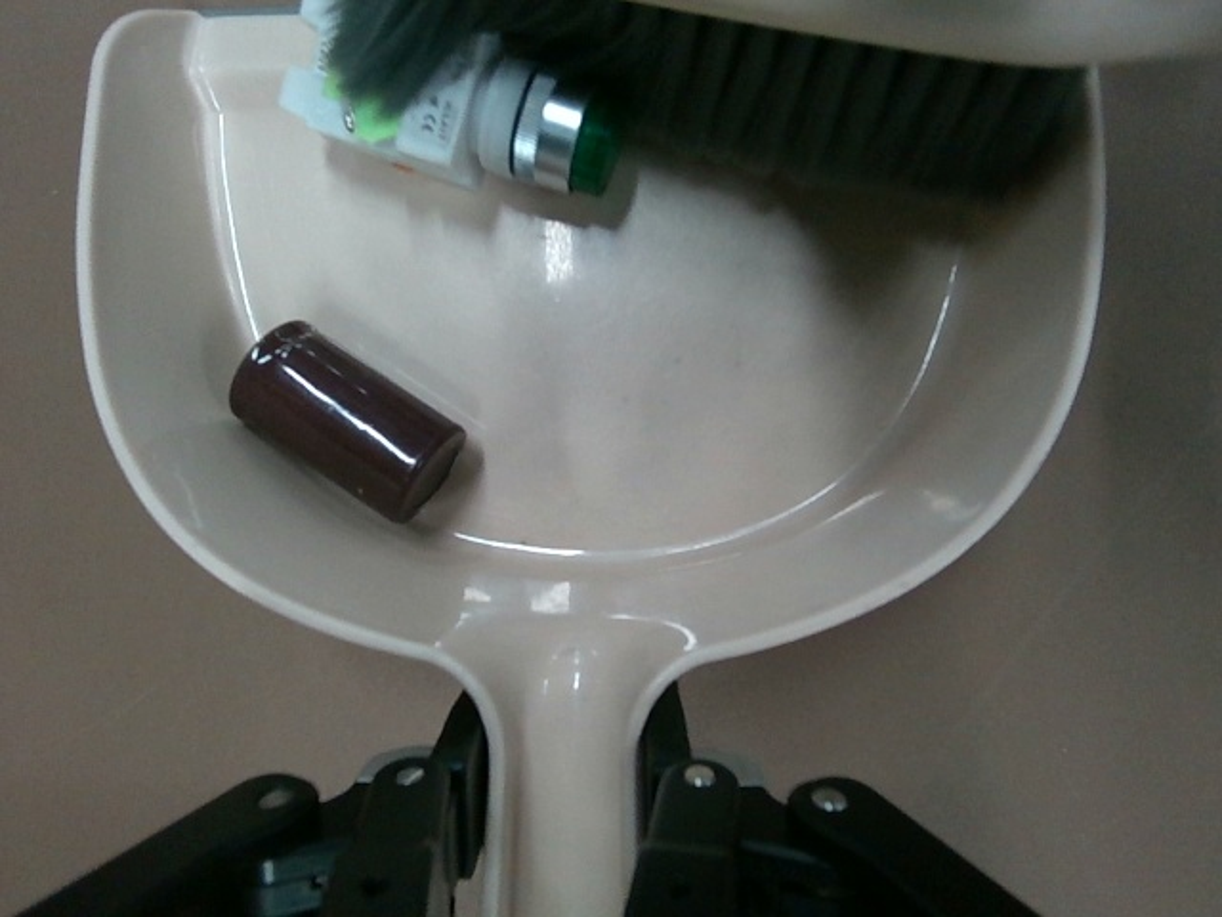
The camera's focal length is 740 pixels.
Input: teleop here, will the dark maroon cylinder at (302, 392) fit between the pads at 0.6 in open? (Y/N)
Output: N
Input: how far is it the brush at (808, 109) to the dark maroon cylinder at (302, 392)
Answer in inches.
Output: 5.5
Input: Need to know how long the dark maroon cylinder at (302, 392) is before moving on. Answer in inches.
Output: 2.2
Input: How far away from the viewer does the brush at (808, 109) sit in inches?
Output: 6.8
